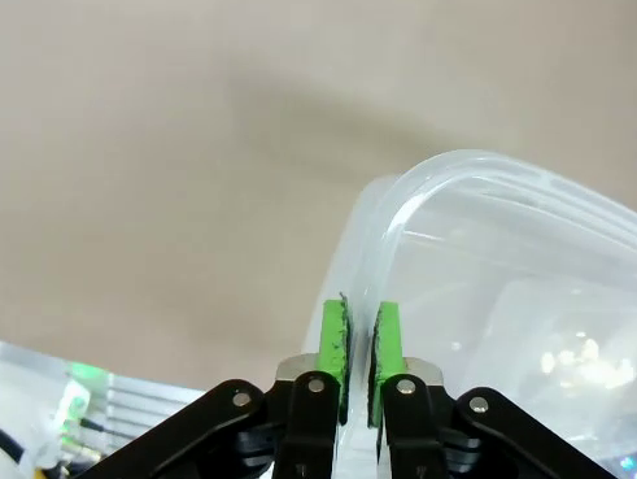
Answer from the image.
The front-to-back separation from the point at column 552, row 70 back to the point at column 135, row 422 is 22.8 cm.
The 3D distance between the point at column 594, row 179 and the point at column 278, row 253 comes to 34.0 cm.
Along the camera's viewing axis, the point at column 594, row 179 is 44.0 cm out.
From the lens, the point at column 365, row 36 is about 36.3 cm away.
